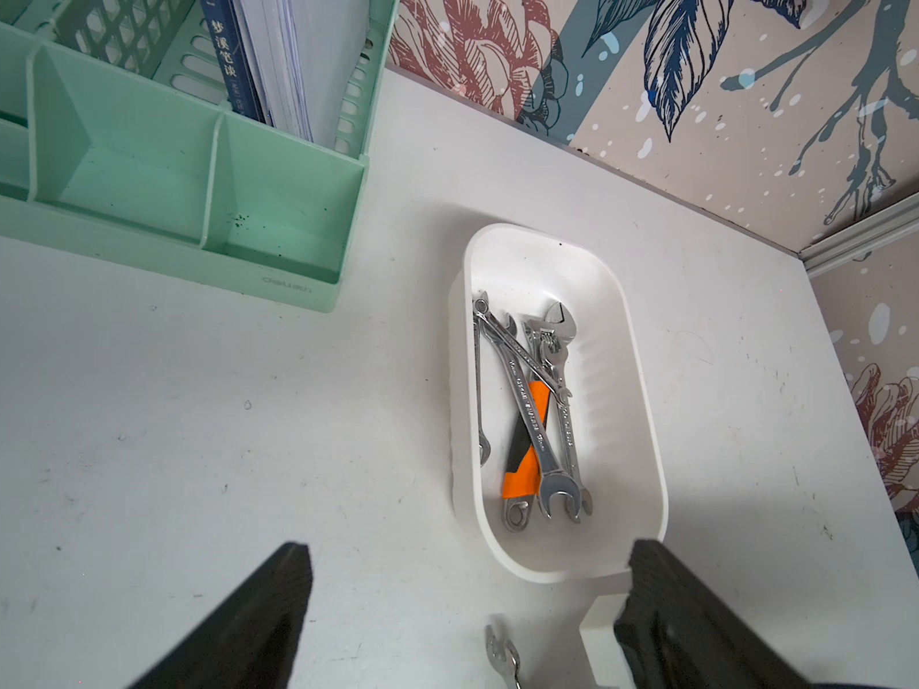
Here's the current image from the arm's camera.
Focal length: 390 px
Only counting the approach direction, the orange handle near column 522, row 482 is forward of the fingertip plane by 0.17 metres.
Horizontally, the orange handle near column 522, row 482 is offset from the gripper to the right.
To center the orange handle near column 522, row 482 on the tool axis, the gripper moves 0.04 metres to the right and 0.15 metres down.
